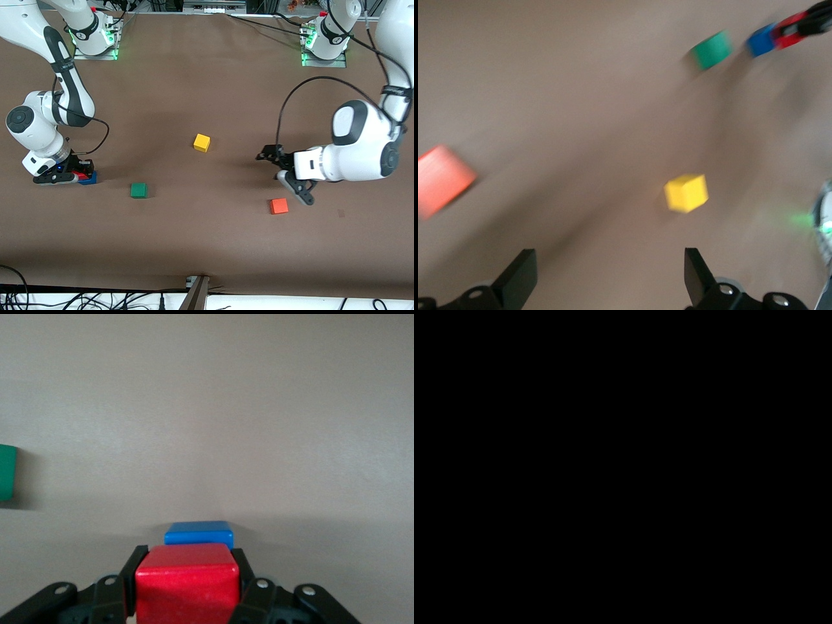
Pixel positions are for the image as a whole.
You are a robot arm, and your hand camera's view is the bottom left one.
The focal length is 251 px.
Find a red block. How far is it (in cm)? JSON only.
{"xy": [186, 582], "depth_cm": 12.5}
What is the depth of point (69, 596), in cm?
10.7
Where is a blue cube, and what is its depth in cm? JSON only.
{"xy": [199, 532], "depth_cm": 18.5}
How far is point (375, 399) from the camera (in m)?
0.235
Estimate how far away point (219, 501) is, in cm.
23.0
